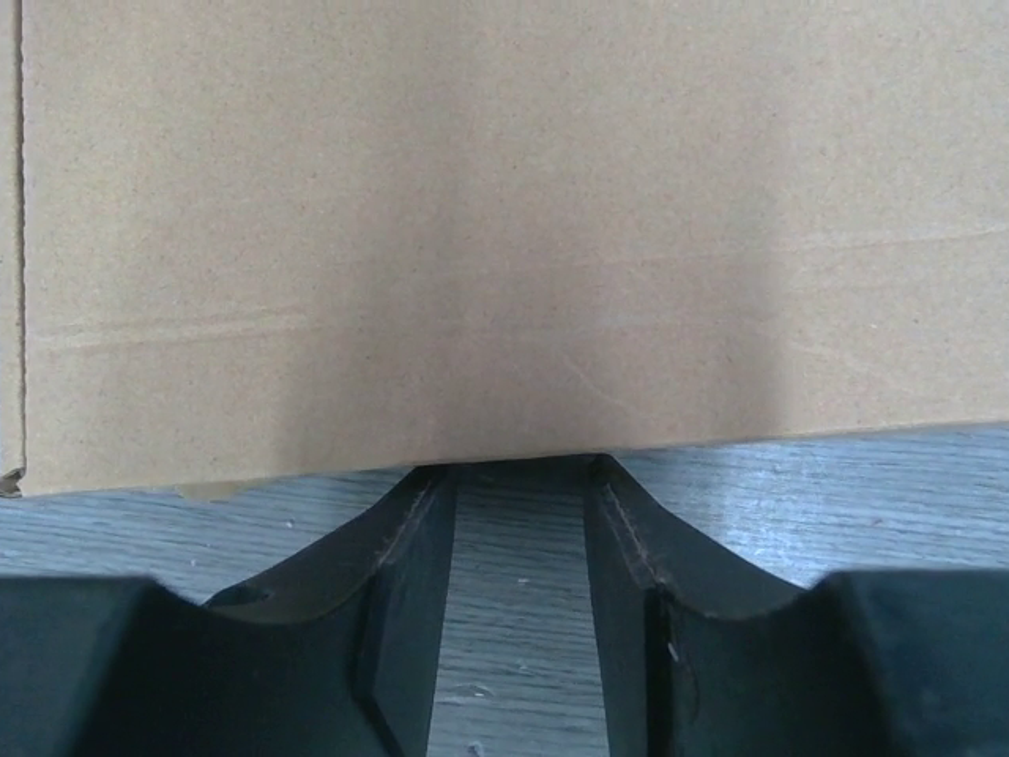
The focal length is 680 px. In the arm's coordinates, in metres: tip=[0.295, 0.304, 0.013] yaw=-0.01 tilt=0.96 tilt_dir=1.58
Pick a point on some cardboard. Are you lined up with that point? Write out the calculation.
Cardboard: at (442, 229)
Where the gripper would land if lowered straight down: (516, 469)
Error right in the image ≈ -0.011 m
Error up in the image ≈ 0.045 m
Image right, in the arm's axes = (cos(yaw), sin(yaw)) = (cos(-0.01), sin(-0.01)) = (1.000, -0.010)
Image up, in the arm's axes = (-sin(yaw), cos(yaw)) = (0.010, 1.000)
Move = error right × image right + error up × image up = -0.011 × (1.000, -0.010) + 0.045 × (0.010, 1.000) = (-0.011, 0.045) m
Target = tip + move = (0.295, 0.304) + (-0.011, 0.045) = (0.284, 0.349) m
Length of the move = √((-0.011)² + 0.045²) = 0.046 m
Lined up (within 0.02 m)? 0.046 ≥ 0.02, so no
